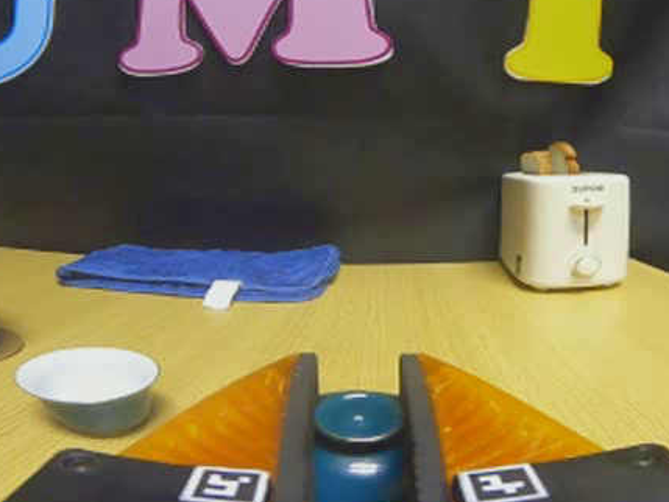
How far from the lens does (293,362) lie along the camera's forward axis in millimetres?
147

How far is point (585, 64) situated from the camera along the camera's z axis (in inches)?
21.44

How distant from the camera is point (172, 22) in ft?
1.76

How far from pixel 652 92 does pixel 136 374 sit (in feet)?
2.40

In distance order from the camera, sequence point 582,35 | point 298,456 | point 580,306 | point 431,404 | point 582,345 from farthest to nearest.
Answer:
point 582,35
point 580,306
point 582,345
point 431,404
point 298,456

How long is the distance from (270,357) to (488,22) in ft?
1.74

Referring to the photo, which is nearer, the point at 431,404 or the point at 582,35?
the point at 431,404

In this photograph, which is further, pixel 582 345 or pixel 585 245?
pixel 585 245

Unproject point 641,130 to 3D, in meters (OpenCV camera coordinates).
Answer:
(0.448, -0.187, 0.555)

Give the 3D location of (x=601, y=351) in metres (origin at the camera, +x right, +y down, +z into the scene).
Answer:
(0.210, 0.098, 0.325)

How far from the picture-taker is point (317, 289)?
55.4 cm

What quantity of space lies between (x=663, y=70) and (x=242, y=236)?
2.282ft

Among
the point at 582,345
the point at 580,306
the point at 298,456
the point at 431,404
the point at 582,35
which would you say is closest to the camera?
the point at 298,456

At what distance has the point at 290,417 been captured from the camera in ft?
0.36

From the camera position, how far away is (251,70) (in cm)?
57.3

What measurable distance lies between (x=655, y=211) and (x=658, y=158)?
0.09m

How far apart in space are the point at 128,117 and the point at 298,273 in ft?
1.14

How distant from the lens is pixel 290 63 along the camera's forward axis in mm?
568

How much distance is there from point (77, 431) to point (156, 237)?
0.50 m

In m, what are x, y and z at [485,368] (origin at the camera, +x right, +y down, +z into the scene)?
(0.109, 0.100, 0.325)

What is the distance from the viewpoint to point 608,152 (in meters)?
0.58

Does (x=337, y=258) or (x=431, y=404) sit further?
(x=337, y=258)

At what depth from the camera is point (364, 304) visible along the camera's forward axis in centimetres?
50.3
